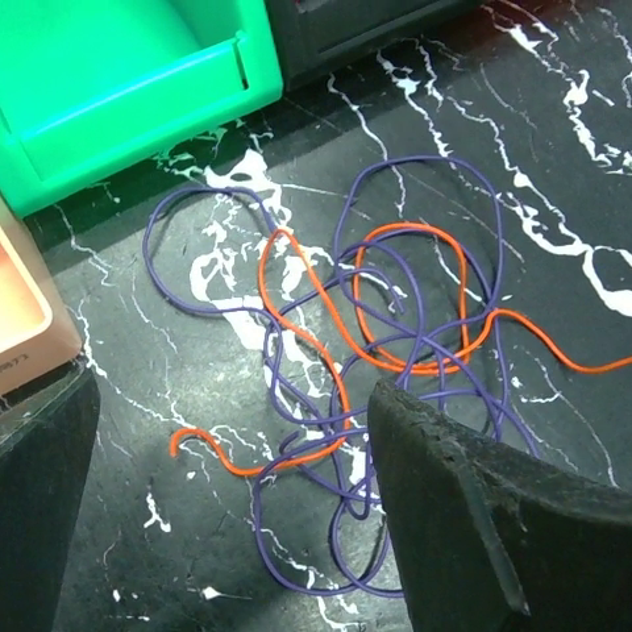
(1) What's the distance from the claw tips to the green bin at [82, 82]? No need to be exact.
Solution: 19 cm away.
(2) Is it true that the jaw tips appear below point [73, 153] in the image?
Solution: Yes.
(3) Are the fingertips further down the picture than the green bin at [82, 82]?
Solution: Yes.
